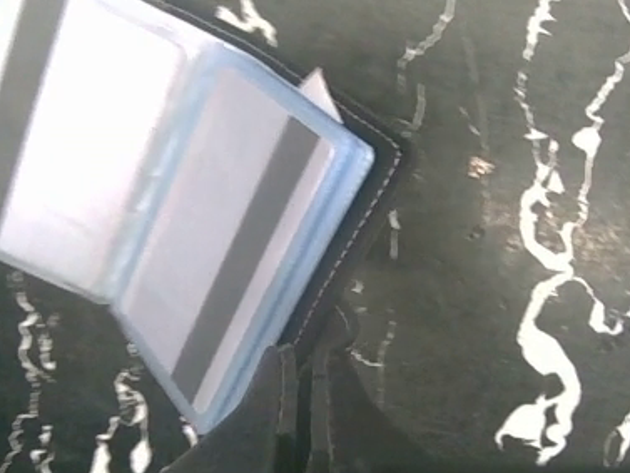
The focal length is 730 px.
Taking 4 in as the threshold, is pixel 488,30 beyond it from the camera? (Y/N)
Y
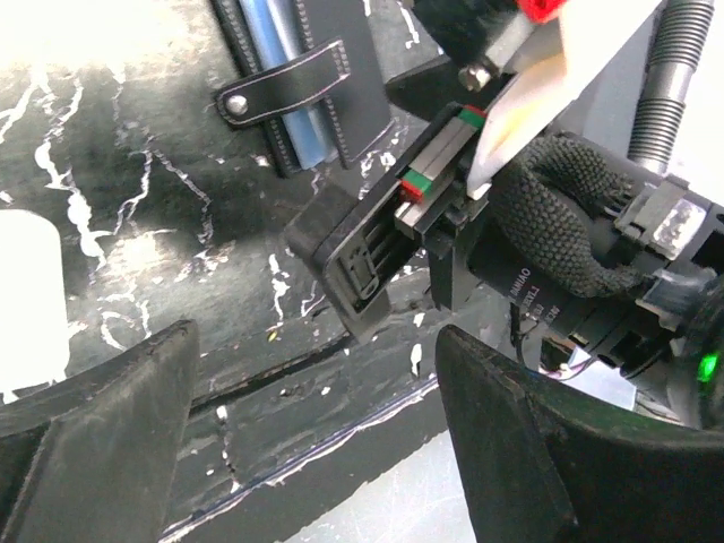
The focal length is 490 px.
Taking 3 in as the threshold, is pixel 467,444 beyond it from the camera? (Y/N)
Y
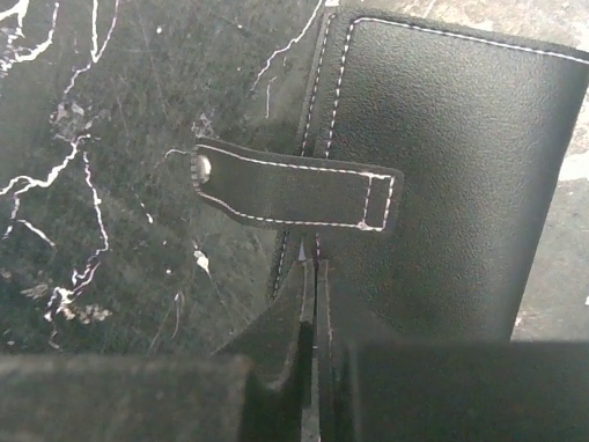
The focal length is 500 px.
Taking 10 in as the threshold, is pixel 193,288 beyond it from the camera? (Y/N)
N
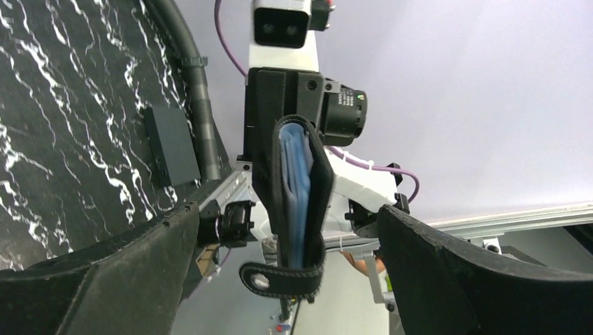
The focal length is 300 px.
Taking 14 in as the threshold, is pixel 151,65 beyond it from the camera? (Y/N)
Y
